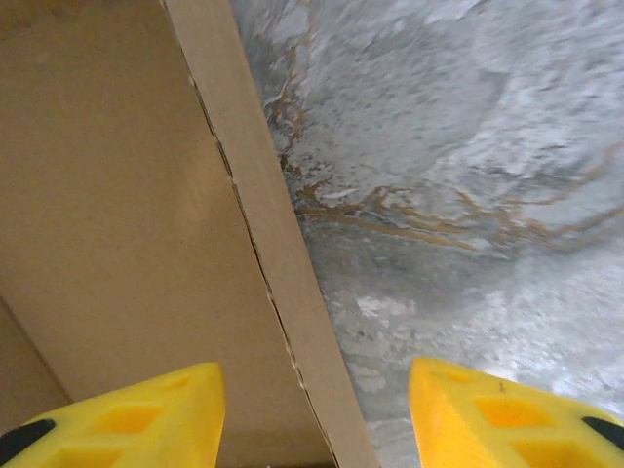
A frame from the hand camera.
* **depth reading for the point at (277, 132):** 11.6 cm
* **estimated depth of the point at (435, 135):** 10.9 cm
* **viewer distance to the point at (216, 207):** 12.9 cm
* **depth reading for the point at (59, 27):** 11.3 cm
